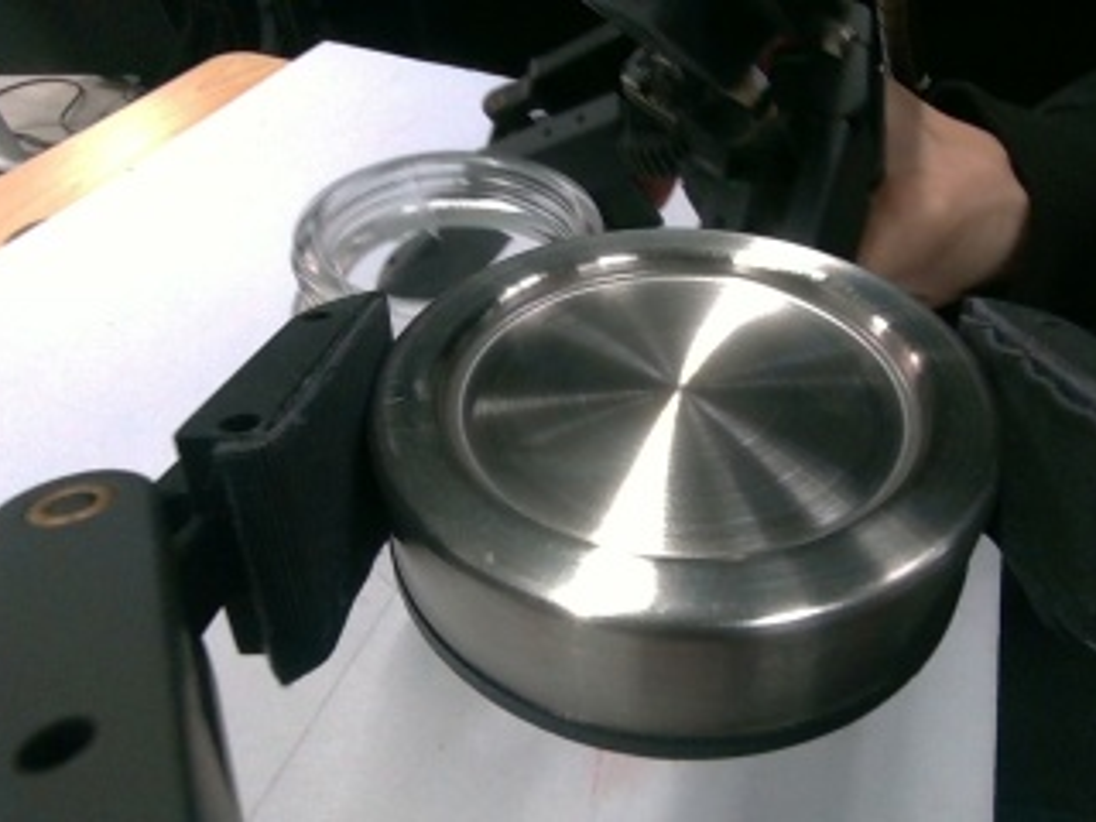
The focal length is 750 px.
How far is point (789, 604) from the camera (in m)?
0.068
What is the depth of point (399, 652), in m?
0.246
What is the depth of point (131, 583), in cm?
5.8
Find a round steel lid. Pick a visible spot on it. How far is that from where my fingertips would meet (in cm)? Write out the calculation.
Where the fingertips would meet: at (659, 379), depth ≈ 10.8 cm
Round steel lid: at (683, 450), depth ≈ 8.5 cm
Ahead = object depth − fingertip depth = 8.5 − 10.8 = -2.3 cm
Right of the fingertips ≈ 0.2 cm
Down from the fingertips ≈ 0.9 cm
Total distance = √(ahead² + right² + down²) = √((-2.3)² + 0.2² + 0.9²) = 2.5 cm
